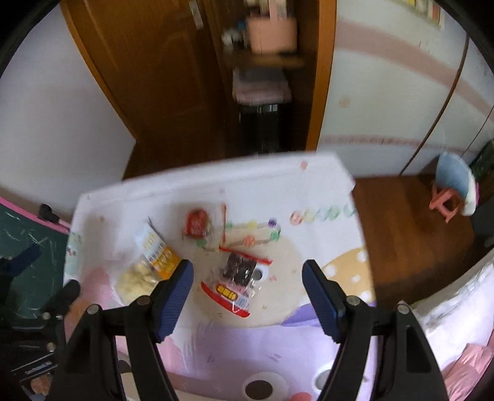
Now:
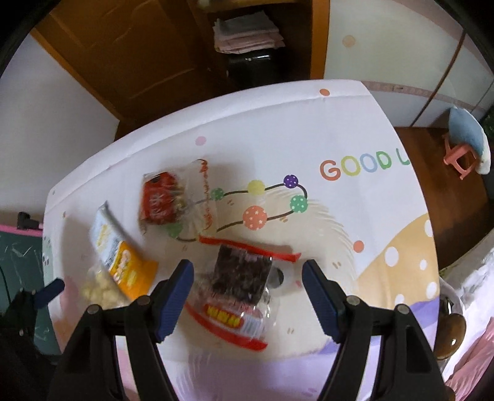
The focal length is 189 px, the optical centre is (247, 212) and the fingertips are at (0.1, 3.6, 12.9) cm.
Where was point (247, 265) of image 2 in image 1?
[243, 264]
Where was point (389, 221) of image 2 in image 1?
[331, 249]
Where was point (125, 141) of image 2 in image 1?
[165, 178]
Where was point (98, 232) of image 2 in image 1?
[144, 237]
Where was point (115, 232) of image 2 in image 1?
[159, 239]
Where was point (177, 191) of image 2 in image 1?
[208, 221]
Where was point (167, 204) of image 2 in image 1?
[202, 227]
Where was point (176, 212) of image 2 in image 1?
[206, 233]
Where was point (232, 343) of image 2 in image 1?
[229, 310]
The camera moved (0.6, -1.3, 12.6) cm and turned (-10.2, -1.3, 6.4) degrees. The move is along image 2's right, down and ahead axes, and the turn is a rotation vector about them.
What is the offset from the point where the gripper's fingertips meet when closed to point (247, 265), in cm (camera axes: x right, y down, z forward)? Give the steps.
Same point in image 1: (243, 264)
Lens distortion: small
With the camera's turn undone = (243, 264) rotated by (10.2, 1.3, -6.4) degrees = (251, 229)
Disparity in y = 229 − 265 = -36 px
Pixels from centre = 229 − 212 = 17 px
Depth = (focal length × move down − pixels from centre × move ahead) / disparity = (189 × (-1.3) − 17 × 12.6) / (-36) = (-245.7 − 214.2) / (-36) = -459.9 / (-36) = 12.8 cm
Right of the camera = (x − centre x) × depth / focal length = (247 − 247) × 12.8 / 189 = 0.0 cm
Down from the camera = (y − centre y) × depth / focal length = (265 − 212) × 12.8 / 189 = 3.6 cm
From the fingertips = (right, down, depth) − fingertips = (0.0, 3.6, 12.8) − (0.1, 3.6, 12.9) = (-0.1, 0.0, -0.1) cm
Is that point where the fingertips would close? yes
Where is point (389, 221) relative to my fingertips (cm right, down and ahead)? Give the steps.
Same point in image 1: (331, 249)
Lens distortion: too large to triangulate
Estimated depth ≈ 13.3 cm
Right of the camera ≈ 12.6 cm
Down from the camera ≈ 0.8 cm
From the fingertips = (right, down, depth) − fingertips = (12.6, 0.8, 13.3) − (0.1, 3.6, 12.9) = (12.5, -2.8, 0.4) cm
Is that point where the fingertips would close? no
